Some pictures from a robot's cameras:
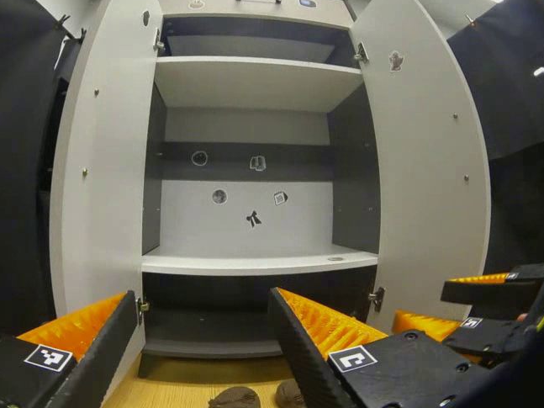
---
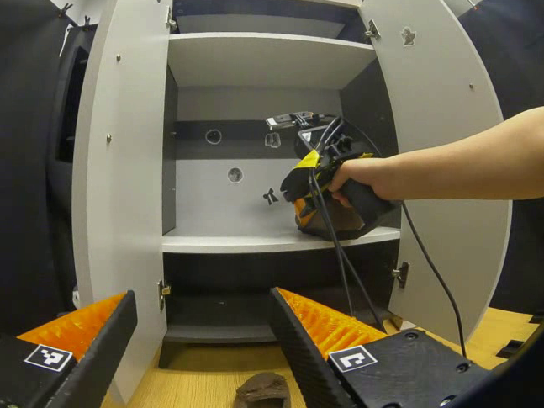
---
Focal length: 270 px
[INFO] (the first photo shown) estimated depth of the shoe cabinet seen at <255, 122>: 29 in
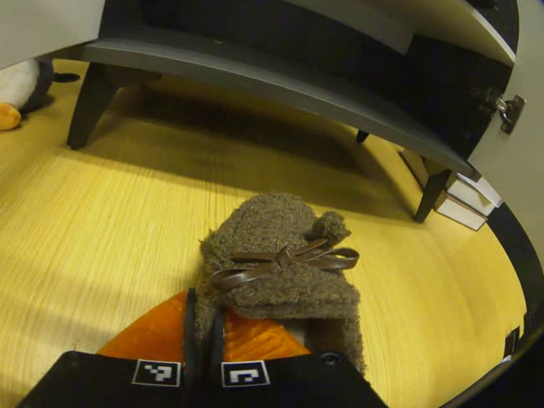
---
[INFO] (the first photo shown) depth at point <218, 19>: 20 in
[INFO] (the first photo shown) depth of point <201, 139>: 28 in
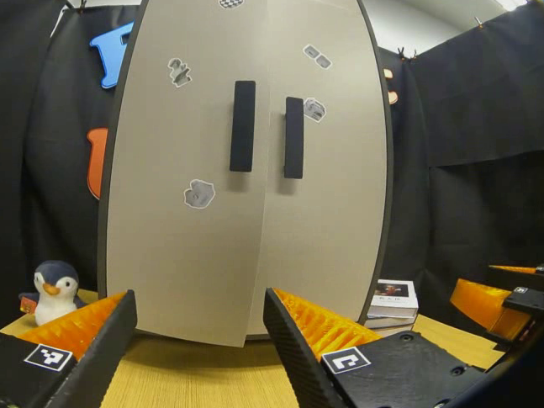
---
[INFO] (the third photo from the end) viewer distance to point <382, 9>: 15 in
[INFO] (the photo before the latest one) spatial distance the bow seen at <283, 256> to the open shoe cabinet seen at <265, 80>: 7 in
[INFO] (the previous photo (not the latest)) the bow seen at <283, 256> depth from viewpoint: 5 in
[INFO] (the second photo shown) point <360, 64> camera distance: 22 in
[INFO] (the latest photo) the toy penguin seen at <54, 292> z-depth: 16 in
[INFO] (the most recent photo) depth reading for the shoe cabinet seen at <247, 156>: 14 in
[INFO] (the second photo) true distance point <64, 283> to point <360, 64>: 51 in
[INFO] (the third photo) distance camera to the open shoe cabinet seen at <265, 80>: 8 in
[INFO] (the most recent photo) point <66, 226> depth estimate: 29 in
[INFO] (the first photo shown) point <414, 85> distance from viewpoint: 14 in
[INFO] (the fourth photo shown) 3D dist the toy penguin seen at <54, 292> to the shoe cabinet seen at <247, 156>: 20 in
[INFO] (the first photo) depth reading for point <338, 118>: 28 in
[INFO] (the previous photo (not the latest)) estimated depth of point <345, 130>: 25 in
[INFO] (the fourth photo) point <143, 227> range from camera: 14 in
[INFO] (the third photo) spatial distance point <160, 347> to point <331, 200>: 12 in
